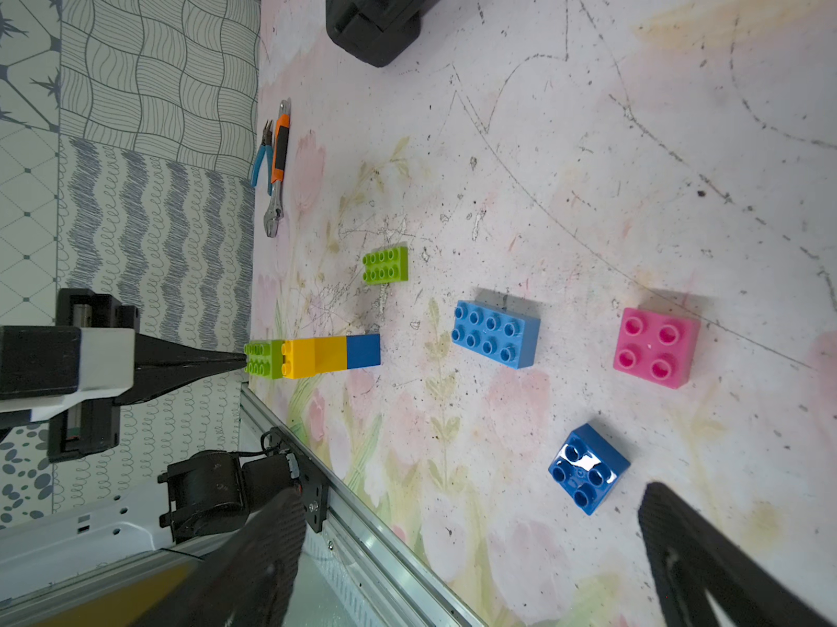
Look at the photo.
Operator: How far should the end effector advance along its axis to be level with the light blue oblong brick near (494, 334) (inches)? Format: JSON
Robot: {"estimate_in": 5.9}
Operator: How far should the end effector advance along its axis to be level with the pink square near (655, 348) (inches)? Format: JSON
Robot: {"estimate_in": 3.4}
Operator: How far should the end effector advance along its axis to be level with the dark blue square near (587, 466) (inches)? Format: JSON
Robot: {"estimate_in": 3.1}
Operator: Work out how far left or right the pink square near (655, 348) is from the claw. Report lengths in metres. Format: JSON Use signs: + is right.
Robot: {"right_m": 0.093}
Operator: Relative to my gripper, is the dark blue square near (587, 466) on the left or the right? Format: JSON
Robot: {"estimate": "right"}
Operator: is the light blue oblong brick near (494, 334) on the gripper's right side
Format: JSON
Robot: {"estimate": true}
